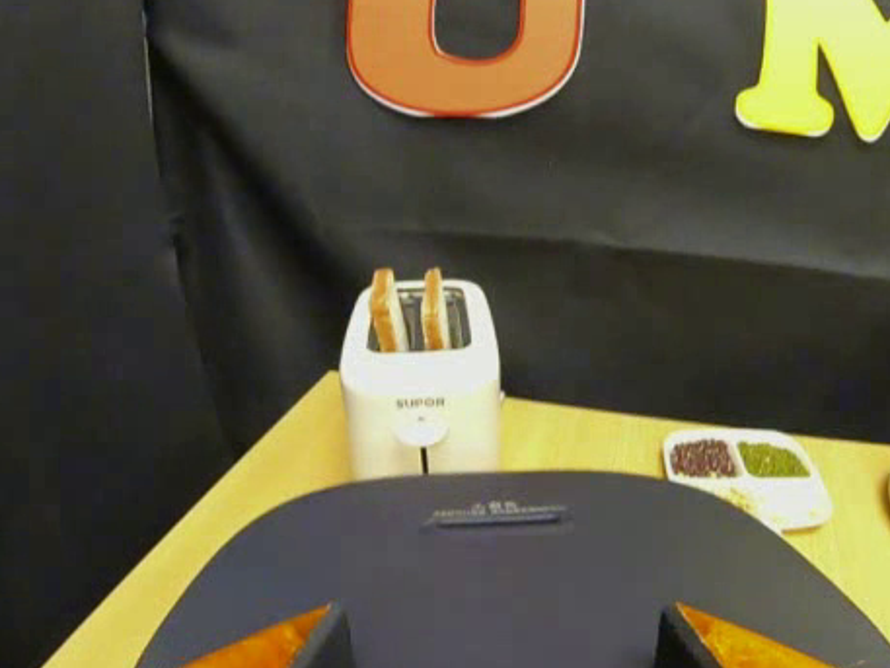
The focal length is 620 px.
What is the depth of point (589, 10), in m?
0.519
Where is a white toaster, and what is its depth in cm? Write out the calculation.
Position in the image: (419, 394)
Opposite edges: (341, 376), (499, 366)
Apparent span = sqrt((499 - 341)^2 + (376 - 366)^2) = 158 px
Actual span: about 10.9 cm
Distance from the camera = focal length * actual span / apparent span = 620 * 10.9 / 158 = 42.8 cm
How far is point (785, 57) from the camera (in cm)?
50.8
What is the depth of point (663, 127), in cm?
55.9
